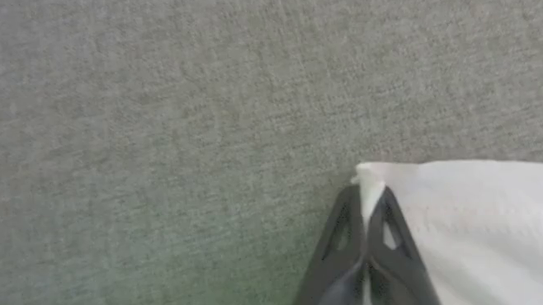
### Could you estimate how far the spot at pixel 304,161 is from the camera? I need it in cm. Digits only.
9

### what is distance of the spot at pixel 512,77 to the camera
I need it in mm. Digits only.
88

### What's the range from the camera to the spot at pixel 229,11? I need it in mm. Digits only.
103

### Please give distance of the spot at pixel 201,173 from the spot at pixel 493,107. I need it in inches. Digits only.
3

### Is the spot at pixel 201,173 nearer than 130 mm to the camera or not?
yep

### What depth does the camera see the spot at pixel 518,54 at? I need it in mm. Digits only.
88

